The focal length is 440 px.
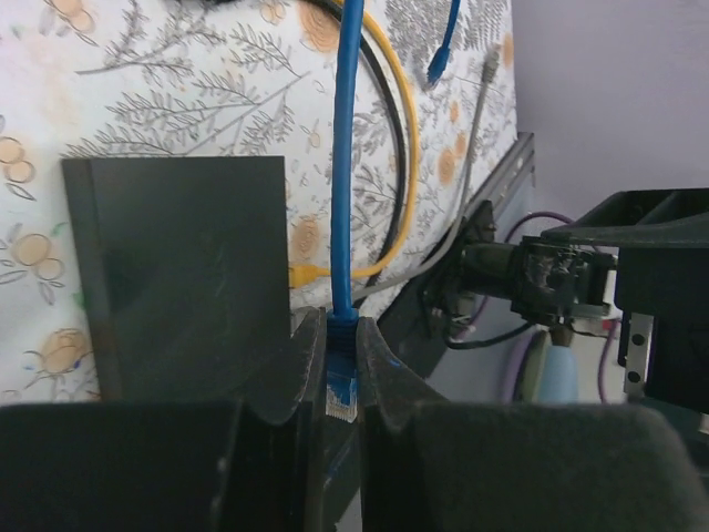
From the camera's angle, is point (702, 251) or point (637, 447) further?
point (702, 251)

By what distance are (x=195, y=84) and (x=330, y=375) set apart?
154 millimetres

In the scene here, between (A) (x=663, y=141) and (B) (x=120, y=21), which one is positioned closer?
(B) (x=120, y=21)

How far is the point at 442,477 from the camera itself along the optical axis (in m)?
0.033

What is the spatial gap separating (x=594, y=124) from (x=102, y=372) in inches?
26.27

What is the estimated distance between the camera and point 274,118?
252 mm

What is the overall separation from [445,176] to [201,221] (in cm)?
31.5

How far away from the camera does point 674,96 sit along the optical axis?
536 millimetres

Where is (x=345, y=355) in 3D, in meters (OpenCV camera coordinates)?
(0.000, 0.029, 0.147)

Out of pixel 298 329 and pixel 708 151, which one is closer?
pixel 298 329

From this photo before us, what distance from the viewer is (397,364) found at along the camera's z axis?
97mm

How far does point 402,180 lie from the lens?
371mm

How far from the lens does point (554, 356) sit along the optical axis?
76.6cm

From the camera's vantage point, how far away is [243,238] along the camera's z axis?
8.47 inches

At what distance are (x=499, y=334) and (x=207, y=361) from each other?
1.895ft

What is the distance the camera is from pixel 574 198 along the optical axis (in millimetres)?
691

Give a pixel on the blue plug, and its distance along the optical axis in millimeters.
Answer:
(340, 382), 150 millimeters

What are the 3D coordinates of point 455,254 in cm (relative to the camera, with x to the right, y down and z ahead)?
(12.2, -1.7, 48.3)
